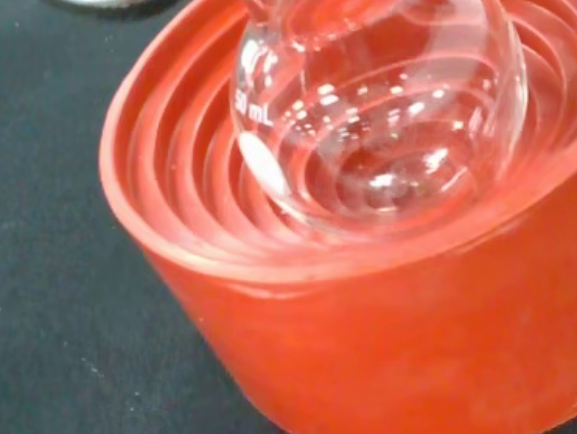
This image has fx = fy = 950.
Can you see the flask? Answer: Yes.
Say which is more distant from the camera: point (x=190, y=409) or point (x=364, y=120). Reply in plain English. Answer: Between point (x=190, y=409) and point (x=364, y=120), the more distant from the lens is point (x=190, y=409).
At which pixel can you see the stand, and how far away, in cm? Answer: (x=464, y=333), 13.3 cm
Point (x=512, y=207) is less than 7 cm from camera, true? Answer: No.
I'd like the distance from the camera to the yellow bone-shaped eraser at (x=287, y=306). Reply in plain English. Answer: I don't see the yellow bone-shaped eraser anywhere in the frame.
